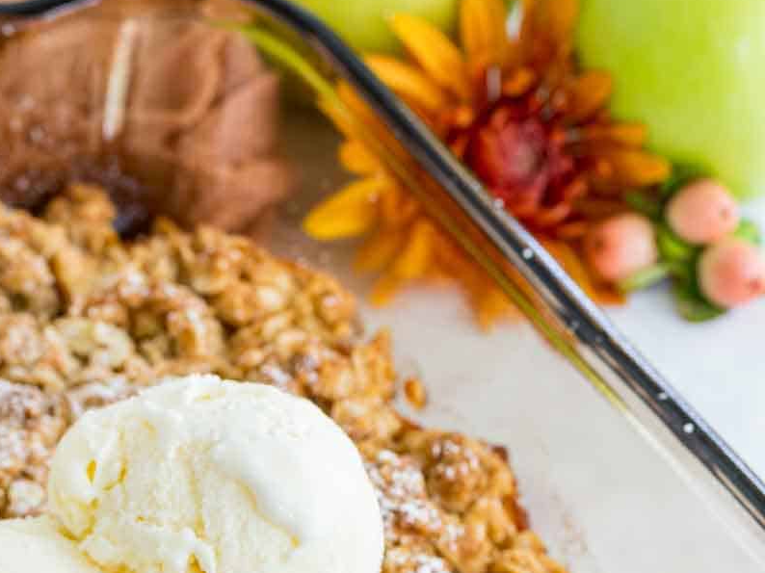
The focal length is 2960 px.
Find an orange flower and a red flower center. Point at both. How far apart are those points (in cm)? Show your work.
Orange flower: pixel (493, 137), depth ≈ 59.8 cm
Red flower center: pixel (524, 163), depth ≈ 60.1 cm
Gap across the image ≈ 0.8 cm
Depth gap = 60.1 − 59.8 = 0.3 cm
Straight-line distance = √(gap across the image² + depth gap²) = √(0.8² + 0.3²) = 0.9 cm
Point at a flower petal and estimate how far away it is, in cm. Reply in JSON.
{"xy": [481, 17], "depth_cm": 59.8}
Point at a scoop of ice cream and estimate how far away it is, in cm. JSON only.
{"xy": [240, 537], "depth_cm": 47.8}
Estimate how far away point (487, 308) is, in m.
0.56
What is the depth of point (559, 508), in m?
0.55
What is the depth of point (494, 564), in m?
0.53
